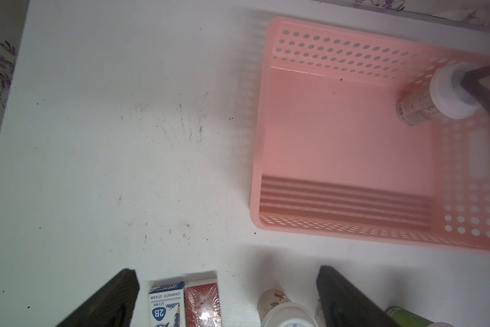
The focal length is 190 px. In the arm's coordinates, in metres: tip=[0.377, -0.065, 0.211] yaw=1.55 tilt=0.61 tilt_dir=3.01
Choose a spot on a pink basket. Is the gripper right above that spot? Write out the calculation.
Pink basket: pixel (358, 175)
Going straight down, the gripper lands at: (218, 222)
Error right in the picture ≈ 0.231 m
Error up in the picture ≈ 0.070 m
Picture right, in the arm's axes = (cos(yaw), sin(yaw)) = (cos(1.55), sin(1.55)) = (0.021, 1.000)
Picture up, in the arm's axes = (-sin(yaw), cos(yaw)) = (-1.000, 0.021)
Move = error right · picture right + error up · picture up = 0.231 · (0.021, 1.000) + 0.070 · (-1.000, 0.021) = (-0.065, 0.232) m
Goal = tip + move = (0.377, -0.065) + (-0.065, 0.232) = (0.312, 0.167) m
Length of the move = √((-0.065)² + 0.232²) = 0.241 m
Lined up (within 0.02 m)? 0.241 ≥ 0.02, so no
